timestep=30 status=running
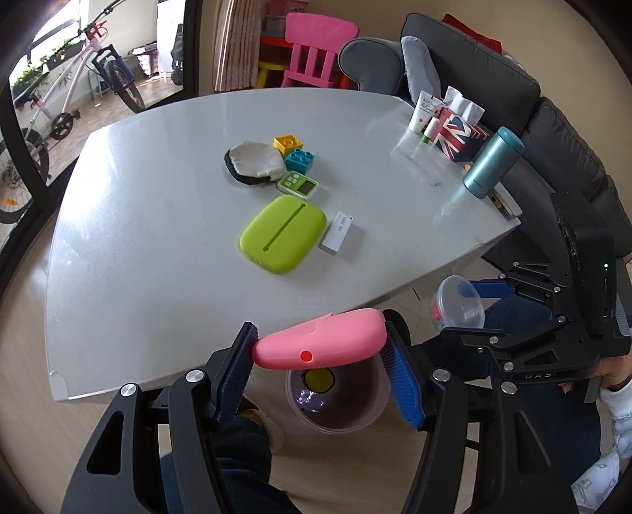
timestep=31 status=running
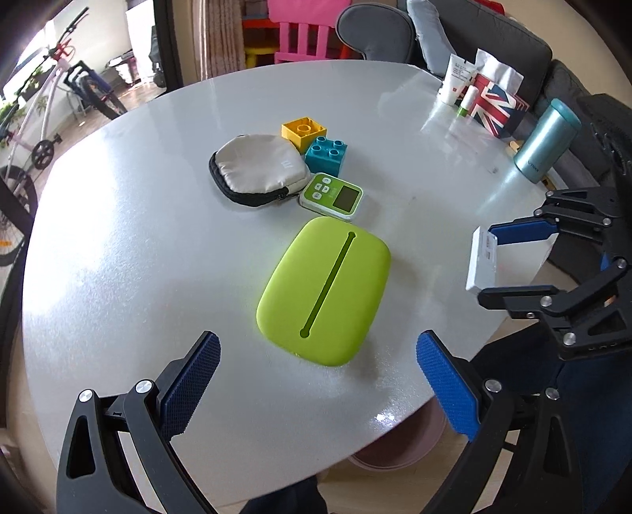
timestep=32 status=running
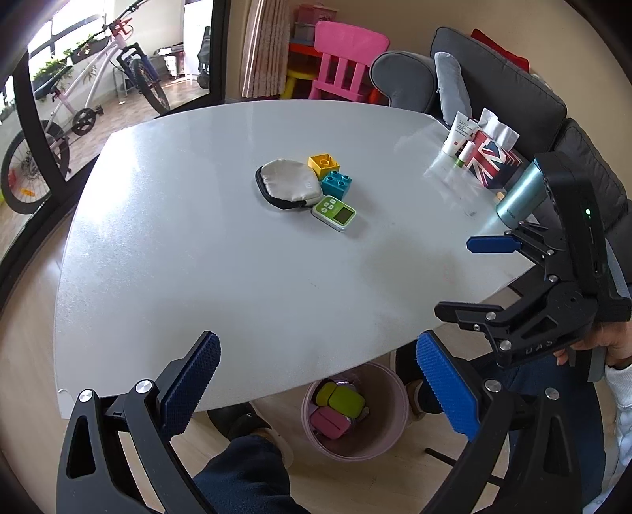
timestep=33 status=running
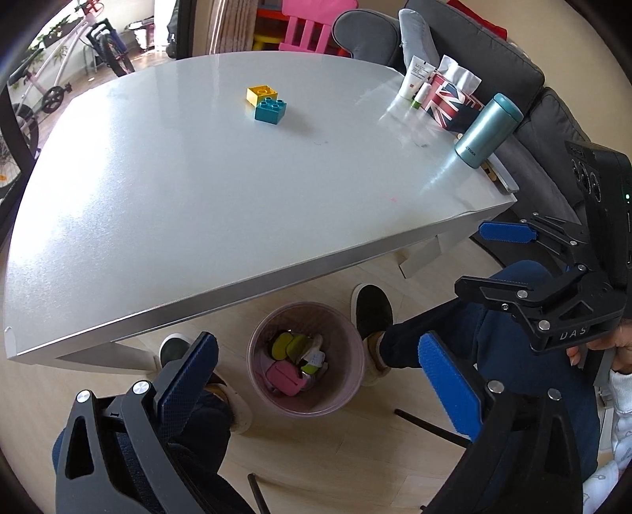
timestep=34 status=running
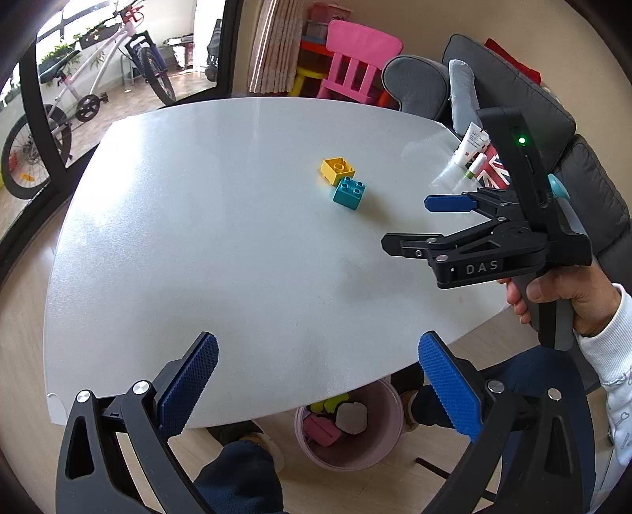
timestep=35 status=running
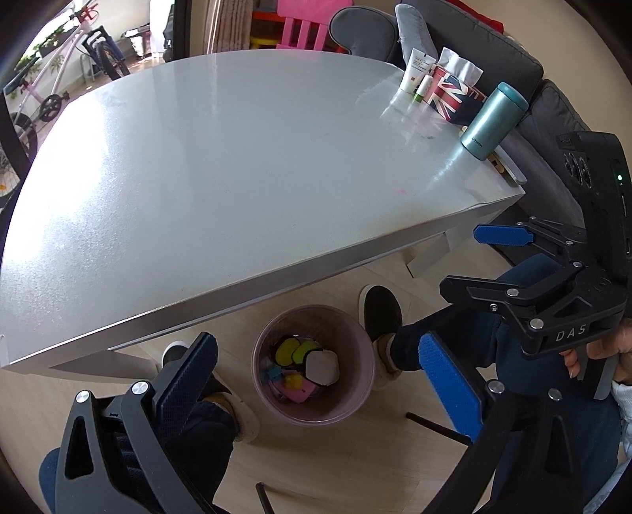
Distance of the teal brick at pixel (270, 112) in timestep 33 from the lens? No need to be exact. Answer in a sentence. The teal brick at pixel (270, 112) in timestep 33 is at a depth of 250 mm.
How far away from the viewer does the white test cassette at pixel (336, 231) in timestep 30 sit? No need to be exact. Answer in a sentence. The camera sees the white test cassette at pixel (336, 231) in timestep 30 at a depth of 273 mm.
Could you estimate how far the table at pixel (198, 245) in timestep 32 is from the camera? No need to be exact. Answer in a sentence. The z-distance from the camera to the table at pixel (198, 245) in timestep 32 is 237 mm.
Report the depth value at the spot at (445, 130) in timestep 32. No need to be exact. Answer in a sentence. The spot at (445, 130) in timestep 32 appears at a camera distance of 570 mm.
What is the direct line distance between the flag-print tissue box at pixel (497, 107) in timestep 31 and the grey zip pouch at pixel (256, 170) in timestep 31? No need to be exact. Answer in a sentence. distance from the flag-print tissue box at pixel (497, 107) in timestep 31 to the grey zip pouch at pixel (256, 170) in timestep 31 is roughly 450 mm
